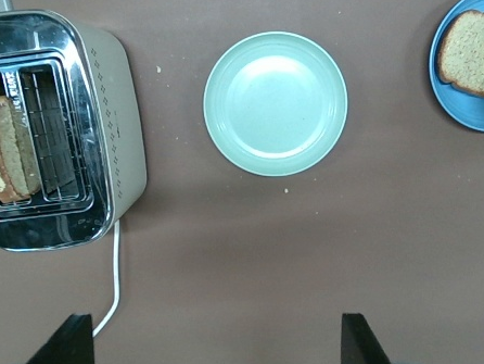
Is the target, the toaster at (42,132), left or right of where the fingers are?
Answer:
Left
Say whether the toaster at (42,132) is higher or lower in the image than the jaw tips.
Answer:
Higher
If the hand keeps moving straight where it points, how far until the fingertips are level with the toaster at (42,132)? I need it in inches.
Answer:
11.9 in
